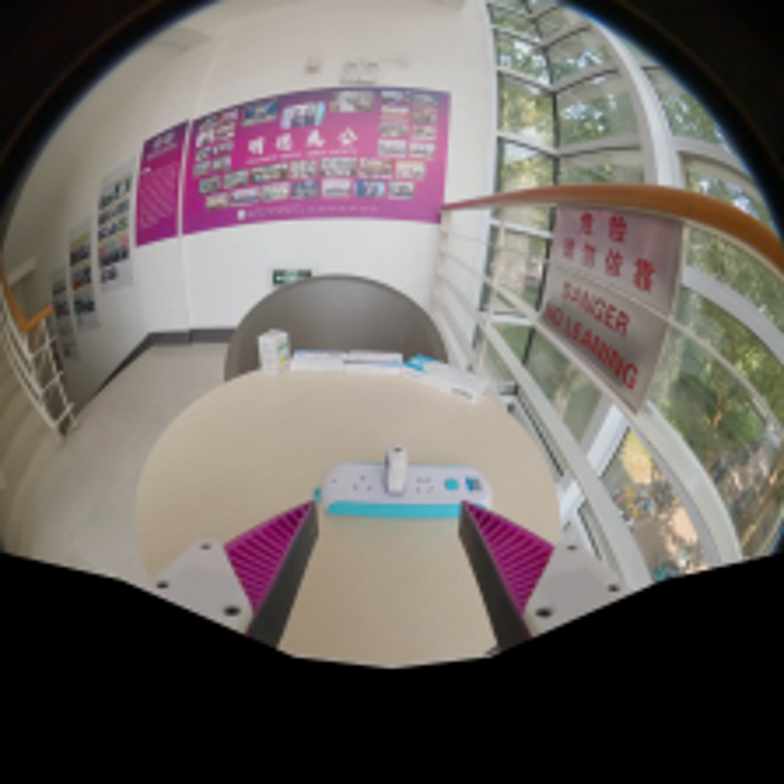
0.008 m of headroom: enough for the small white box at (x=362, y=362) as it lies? no
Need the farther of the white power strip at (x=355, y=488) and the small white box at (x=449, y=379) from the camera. the small white box
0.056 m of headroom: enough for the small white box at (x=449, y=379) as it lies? yes
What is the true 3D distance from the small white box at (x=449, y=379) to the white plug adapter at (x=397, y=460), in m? 0.286 m
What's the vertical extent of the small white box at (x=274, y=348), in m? 0.071 m
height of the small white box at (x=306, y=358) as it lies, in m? 0.020 m
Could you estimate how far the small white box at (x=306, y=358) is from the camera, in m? 0.598 m
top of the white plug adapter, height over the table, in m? 0.075 m
